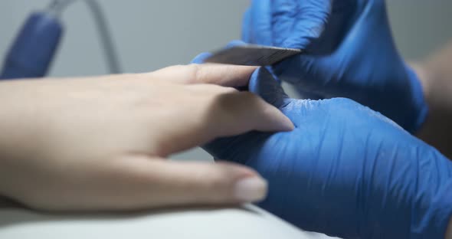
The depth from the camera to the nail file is 345mm.
